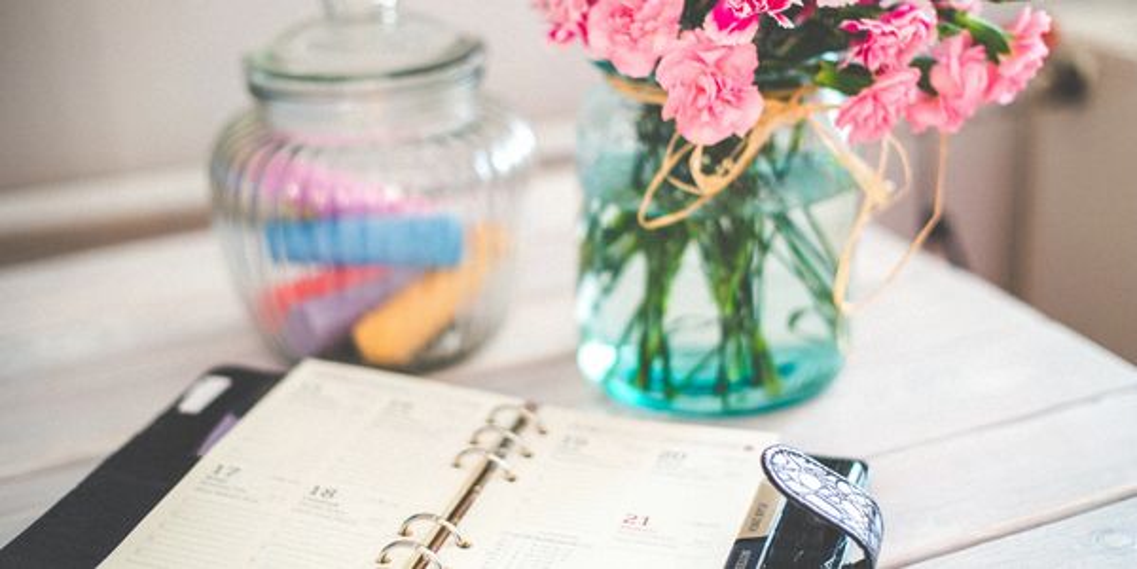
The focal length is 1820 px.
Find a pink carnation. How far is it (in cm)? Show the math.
Location: (709, 88)
Edge pixels: (690, 33), (726, 137)
Apparent size = √((726 − 690)² + (137 − 33)²) = 110 px
Physical size ≈ 3.4 cm
Distance from the camera = focal length × physical size ÷ apparent size = 1820 × 3.4 ÷ 110 = 56.3 cm
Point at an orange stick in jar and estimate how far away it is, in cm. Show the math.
Location: (427, 304)
Edge pixels: (364, 359), (505, 236)
Apparent size = √((505 − 364)² + (359 − 236)²) = 187 px
Physical size ≈ 7.3 cm
Distance from the camera = focal length × physical size ÷ apparent size = 1820 × 7.3 ÷ 187 = 71.0 cm
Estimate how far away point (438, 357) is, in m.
0.724
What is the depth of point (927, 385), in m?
0.696
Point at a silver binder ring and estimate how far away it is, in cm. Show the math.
Location: (436, 522)
Edge pixels: (404, 520), (472, 543)
Apparent size = √((472 − 404)² + (543 − 520)²) = 72 px
Physical size ≈ 2.3 cm
Distance from the camera = focal length × physical size ÷ apparent size = 1820 × 2.3 ÷ 72 = 58.1 cm
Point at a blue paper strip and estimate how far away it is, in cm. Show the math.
Location: (368, 241)
Edge pixels: (268, 239), (461, 241)
Apparent size = √((461 − 268)² + (241 − 239)²) = 193 px
Physical size ≈ 7.6 cm
Distance from the camera = focal length × physical size ÷ apparent size = 1820 × 7.6 ÷ 193 = 71.7 cm
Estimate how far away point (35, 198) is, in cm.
89.3
